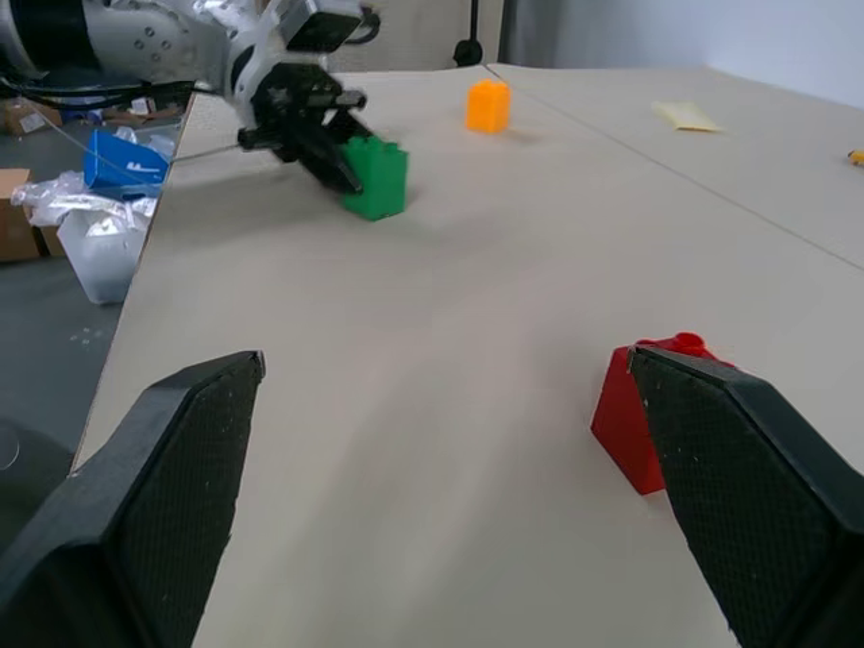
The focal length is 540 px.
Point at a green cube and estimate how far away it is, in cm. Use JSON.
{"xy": [375, 161], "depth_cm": 31.4}
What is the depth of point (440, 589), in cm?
14.8
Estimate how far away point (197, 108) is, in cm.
55.3
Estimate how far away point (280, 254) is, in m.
0.307
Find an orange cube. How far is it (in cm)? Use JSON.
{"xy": [490, 95], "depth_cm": 49.2}
